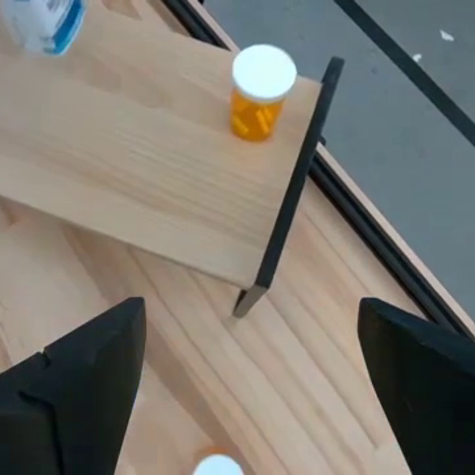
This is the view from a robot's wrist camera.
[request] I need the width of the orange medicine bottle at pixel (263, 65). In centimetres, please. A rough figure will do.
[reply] 4
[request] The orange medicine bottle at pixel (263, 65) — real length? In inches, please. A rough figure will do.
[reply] 3
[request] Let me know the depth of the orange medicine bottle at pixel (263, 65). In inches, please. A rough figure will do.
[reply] 12
